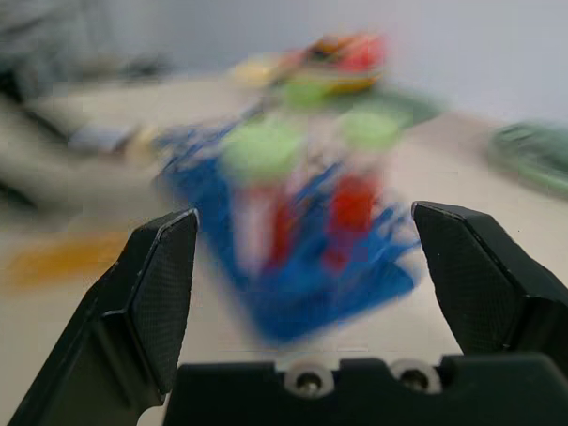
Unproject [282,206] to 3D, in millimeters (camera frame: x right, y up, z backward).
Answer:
(-1, 3, -186)

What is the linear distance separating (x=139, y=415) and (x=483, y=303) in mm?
70

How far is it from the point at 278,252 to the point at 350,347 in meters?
0.07

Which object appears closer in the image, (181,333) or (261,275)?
(181,333)

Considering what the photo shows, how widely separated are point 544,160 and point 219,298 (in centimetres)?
39.8

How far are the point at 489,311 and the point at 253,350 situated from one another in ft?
0.52

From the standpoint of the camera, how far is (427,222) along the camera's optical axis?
0.322 feet

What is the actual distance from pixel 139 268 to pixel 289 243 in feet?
0.47

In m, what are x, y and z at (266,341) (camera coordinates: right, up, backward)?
(-0.010, -0.074, -0.212)

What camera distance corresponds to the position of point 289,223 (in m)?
0.20

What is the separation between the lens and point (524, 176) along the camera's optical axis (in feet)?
1.39

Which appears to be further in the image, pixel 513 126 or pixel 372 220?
pixel 513 126

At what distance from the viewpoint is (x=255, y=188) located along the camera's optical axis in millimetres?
177

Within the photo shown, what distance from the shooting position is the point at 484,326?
0.237ft

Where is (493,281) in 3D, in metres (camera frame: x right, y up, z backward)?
(0.039, -0.013, -0.069)

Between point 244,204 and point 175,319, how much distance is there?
0.369 ft

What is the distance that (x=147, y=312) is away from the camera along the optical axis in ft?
0.22

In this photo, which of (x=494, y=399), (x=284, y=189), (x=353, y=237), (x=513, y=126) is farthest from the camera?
(x=513, y=126)

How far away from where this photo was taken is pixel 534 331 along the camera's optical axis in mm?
63

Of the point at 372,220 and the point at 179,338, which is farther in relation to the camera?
the point at 372,220

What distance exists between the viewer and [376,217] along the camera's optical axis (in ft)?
0.77

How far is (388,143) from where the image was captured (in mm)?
197

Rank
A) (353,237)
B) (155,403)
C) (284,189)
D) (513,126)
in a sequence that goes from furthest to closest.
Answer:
(513,126), (353,237), (284,189), (155,403)
